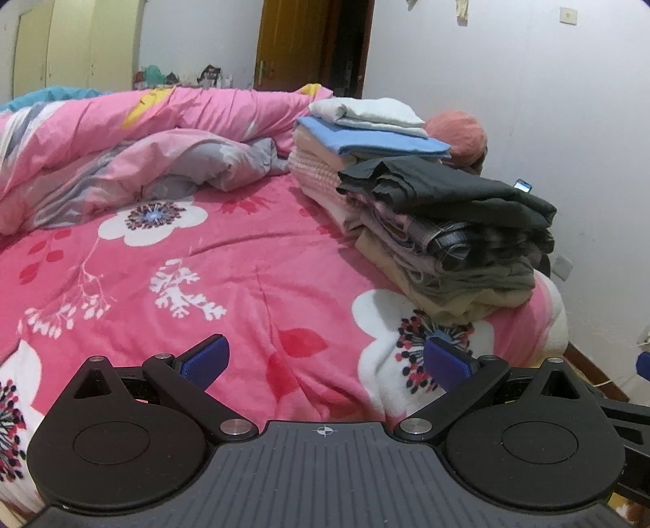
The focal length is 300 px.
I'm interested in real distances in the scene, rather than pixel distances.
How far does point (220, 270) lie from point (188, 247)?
9.6cm

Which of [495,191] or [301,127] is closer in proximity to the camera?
[495,191]

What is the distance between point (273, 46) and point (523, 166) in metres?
1.982

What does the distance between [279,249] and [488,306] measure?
1.055ft

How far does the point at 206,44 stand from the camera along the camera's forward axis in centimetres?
181.2

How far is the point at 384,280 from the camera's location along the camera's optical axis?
0.426 metres

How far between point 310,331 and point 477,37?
1.555 m

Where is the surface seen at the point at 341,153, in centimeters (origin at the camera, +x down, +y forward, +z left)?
(-16.6, 42.5, -2.3)

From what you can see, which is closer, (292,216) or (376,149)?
(376,149)

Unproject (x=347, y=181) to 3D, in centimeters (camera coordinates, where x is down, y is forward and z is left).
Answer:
(-11.6, 40.2, -2.8)

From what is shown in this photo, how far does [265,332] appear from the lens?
0.994ft

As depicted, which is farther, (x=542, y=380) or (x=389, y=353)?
(x=389, y=353)

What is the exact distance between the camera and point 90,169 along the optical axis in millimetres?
470

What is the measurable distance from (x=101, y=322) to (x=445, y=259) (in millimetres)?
376

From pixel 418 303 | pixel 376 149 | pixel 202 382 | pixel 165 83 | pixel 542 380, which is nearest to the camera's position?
pixel 542 380

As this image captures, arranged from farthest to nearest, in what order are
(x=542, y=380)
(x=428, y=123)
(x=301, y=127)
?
(x=428, y=123), (x=301, y=127), (x=542, y=380)

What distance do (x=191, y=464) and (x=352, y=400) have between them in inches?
9.48

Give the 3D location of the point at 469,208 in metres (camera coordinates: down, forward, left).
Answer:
(-0.057, 0.271, -0.140)

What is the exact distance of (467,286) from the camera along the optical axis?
34.5 centimetres

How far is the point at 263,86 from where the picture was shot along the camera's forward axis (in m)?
1.952

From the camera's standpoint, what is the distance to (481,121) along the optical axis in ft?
3.828

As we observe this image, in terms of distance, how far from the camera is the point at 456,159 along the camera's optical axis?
0.685 metres

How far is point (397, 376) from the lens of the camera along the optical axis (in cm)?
30.2
